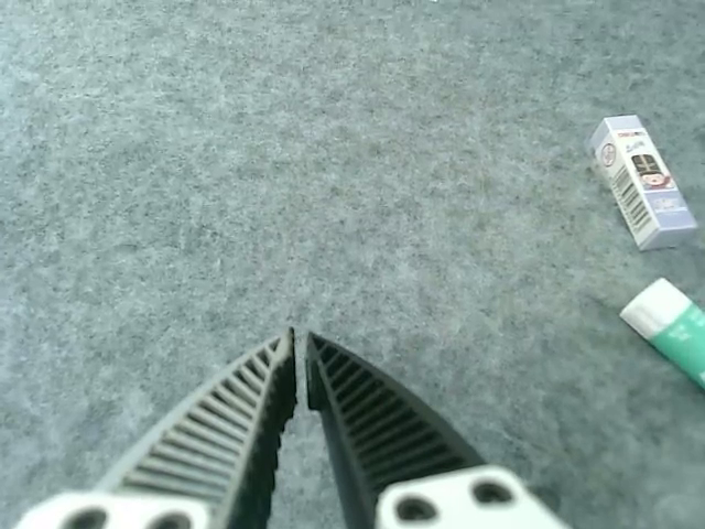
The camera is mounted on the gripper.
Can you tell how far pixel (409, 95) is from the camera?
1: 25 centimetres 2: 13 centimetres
1
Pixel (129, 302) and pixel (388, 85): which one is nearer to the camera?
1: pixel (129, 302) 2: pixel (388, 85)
1
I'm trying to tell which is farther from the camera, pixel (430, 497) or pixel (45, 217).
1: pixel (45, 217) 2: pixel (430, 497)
1
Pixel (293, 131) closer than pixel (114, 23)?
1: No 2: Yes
2
